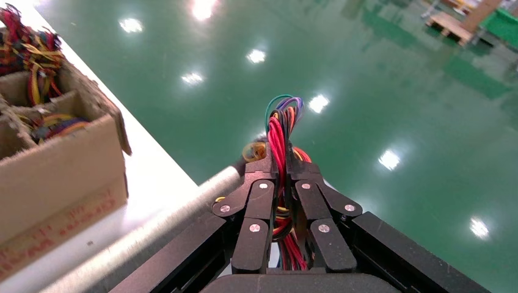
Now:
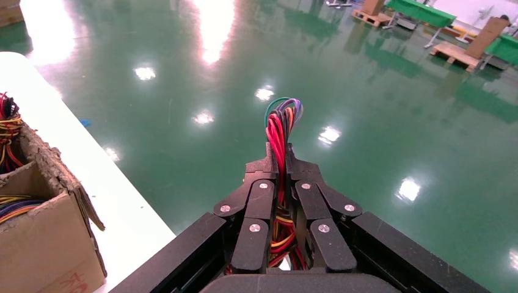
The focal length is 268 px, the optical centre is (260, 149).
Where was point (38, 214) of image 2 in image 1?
[92, 130]
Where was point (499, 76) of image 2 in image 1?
[489, 52]
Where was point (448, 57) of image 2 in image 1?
[442, 29]
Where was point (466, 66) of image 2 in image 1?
[458, 40]
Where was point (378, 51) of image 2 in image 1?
[375, 18]
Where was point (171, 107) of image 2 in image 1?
[165, 62]
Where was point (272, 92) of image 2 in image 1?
[265, 54]
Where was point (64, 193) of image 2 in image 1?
[108, 116]
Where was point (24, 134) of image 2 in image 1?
[65, 67]
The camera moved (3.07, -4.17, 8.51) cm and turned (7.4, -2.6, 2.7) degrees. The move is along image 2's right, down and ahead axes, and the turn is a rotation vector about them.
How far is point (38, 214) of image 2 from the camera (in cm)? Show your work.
Same point in image 1: (92, 130)
Lens distortion: small
With the camera's turn undone = (92, 130) rotated by (-7.4, 2.6, -2.7) degrees = (108, 172)
Parallax in x = 108 − 38 = 70 px
Pixels from centre = 108 − 260 = -152 px
Depth = (focal length × move right − pixels from centre × move ahead) / parallax = (268 × 3.07 − (-152) × 8.51) / 70 = (822.76 − (-1293.52)) / 70 = 2116.28 / 70 = 30.2 cm
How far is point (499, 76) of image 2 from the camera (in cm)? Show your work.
Same point in image 1: (489, 52)
Lens distortion: small
With the camera's turn undone = (489, 52) rotated by (-7.4, 2.6, -2.7) degrees = (497, 76)
Parallax in x = 497 − 499 = -2 px, too small to triangulate
Depth ≈ 509.6 cm
